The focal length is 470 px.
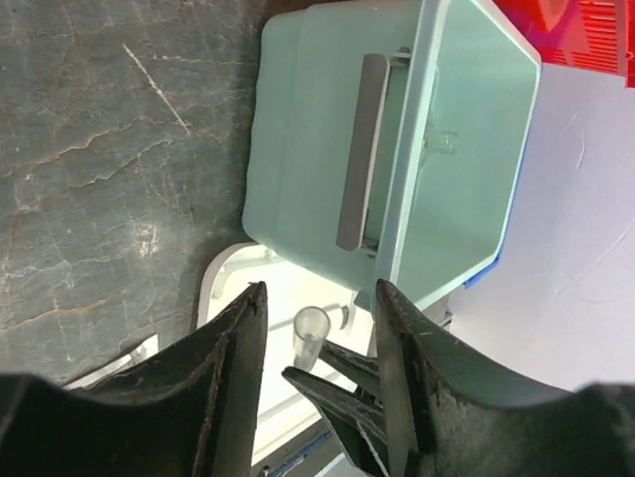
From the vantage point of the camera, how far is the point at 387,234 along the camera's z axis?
0.863ft

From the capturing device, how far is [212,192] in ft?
1.10

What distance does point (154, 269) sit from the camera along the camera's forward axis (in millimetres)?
312

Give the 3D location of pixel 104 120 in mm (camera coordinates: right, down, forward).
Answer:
(-118, -65, 256)

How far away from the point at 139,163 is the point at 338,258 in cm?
13.5

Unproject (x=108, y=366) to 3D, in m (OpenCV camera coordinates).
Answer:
(-0.134, 0.081, 0.300)

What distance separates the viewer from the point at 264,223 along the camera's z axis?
1.129ft

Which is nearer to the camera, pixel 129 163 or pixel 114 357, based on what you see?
pixel 129 163

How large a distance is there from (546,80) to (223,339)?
3.013 ft

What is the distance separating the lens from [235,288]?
1.228 ft

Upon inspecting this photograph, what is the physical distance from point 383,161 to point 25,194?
0.19 meters

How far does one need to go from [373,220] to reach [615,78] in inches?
29.24

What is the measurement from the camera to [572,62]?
0.47 m

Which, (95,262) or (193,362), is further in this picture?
(95,262)

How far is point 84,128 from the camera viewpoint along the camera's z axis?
0.25 meters

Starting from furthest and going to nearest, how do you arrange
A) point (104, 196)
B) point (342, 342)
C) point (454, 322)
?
1. point (454, 322)
2. point (342, 342)
3. point (104, 196)

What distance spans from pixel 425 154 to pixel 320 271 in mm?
265

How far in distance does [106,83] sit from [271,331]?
263mm

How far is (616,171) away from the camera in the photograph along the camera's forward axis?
0.79m

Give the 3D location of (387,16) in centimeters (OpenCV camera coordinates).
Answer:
(4.0, -12.7, 26.0)

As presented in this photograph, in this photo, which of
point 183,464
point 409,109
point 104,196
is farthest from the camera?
point 104,196

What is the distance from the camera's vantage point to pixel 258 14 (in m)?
0.33
